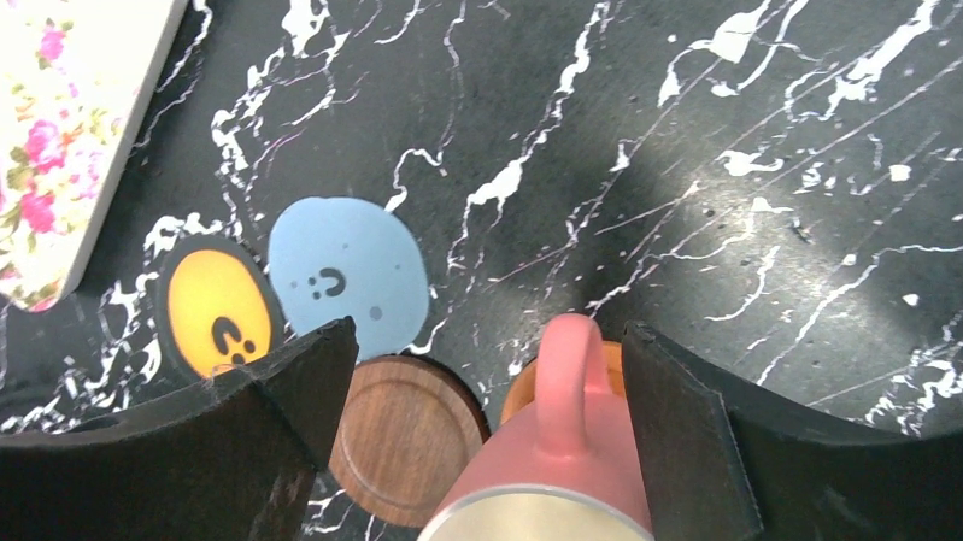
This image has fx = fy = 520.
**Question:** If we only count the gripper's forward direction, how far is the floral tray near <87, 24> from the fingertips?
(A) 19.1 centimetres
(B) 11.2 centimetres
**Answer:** (A)

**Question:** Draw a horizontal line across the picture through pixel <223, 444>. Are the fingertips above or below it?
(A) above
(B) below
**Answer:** (A)

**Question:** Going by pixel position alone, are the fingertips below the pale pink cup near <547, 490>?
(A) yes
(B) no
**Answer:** (B)

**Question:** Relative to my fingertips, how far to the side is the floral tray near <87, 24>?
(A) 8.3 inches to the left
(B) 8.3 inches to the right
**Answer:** (A)

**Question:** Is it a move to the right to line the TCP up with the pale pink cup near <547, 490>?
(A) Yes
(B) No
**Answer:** (A)

